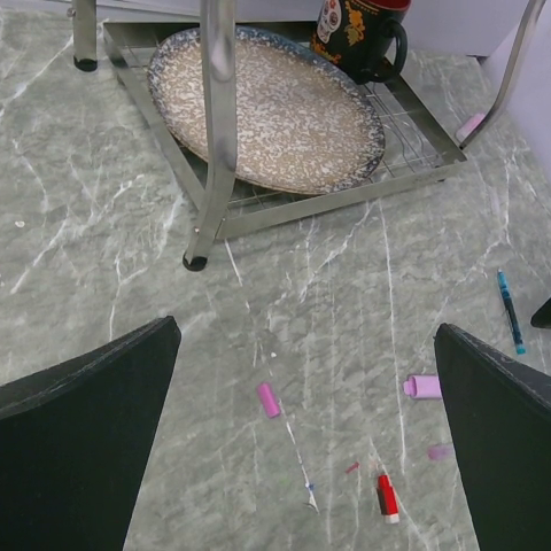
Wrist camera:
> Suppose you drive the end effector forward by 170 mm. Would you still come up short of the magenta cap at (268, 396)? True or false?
False
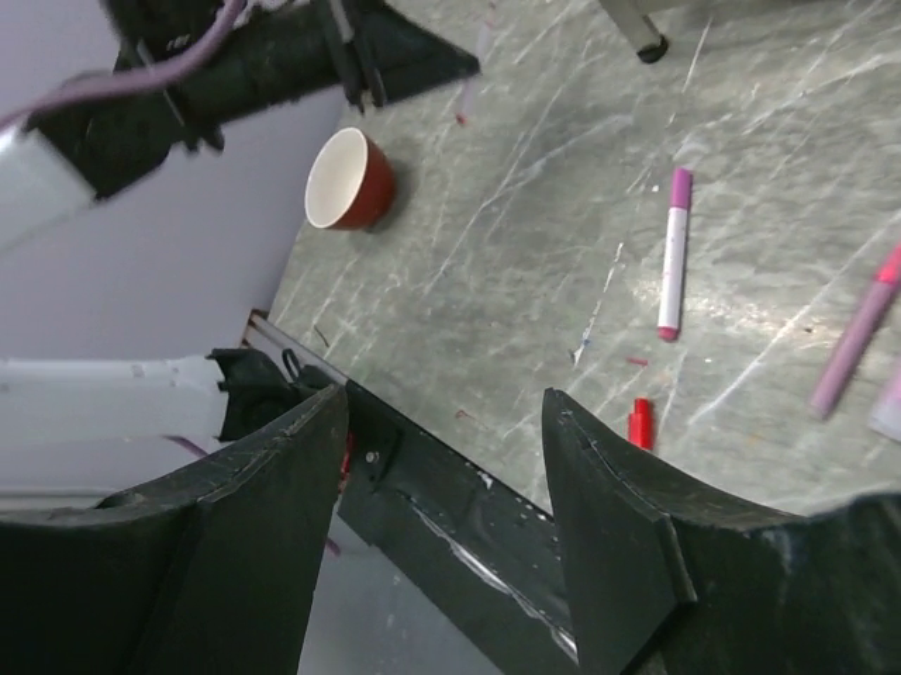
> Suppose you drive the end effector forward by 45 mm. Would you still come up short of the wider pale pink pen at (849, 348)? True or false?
True
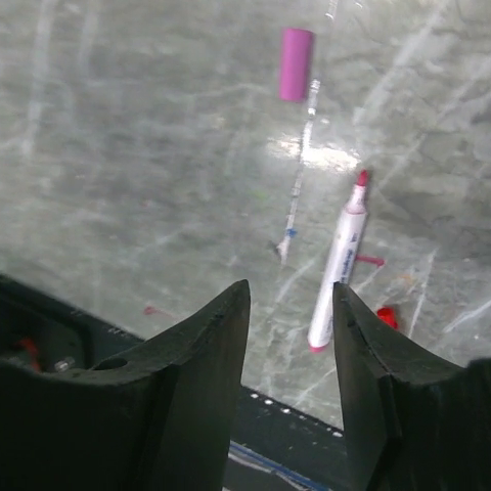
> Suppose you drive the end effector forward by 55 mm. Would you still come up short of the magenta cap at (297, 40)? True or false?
True
